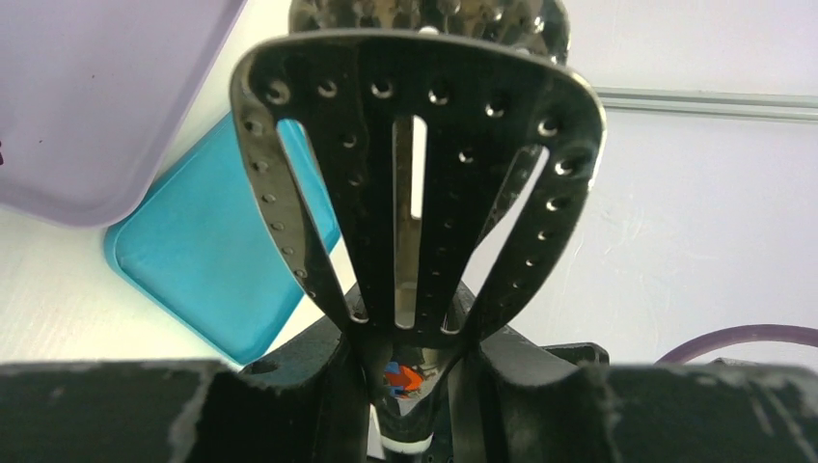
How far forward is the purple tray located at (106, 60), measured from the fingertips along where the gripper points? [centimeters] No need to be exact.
Ignoring sideways offset, the purple tray located at (106, 60) is ahead of the fingertips along the tool axis by 15 cm.

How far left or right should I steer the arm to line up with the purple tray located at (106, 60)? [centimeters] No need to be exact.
The TCP must translate sideways to align with the purple tray located at (106, 60), by 18 cm left.

